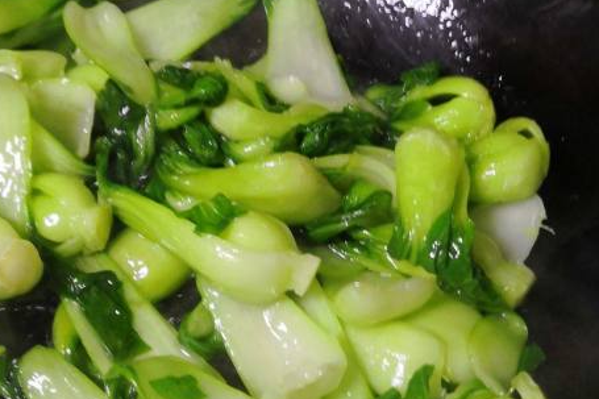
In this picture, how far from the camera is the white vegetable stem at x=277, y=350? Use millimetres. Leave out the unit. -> 452
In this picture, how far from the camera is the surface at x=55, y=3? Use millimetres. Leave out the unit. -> 519
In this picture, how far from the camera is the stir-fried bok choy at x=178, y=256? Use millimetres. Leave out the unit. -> 470
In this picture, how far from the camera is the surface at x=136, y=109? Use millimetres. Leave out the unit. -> 497
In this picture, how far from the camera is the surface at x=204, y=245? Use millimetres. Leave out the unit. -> 459
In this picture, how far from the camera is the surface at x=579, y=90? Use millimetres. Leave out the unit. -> 523
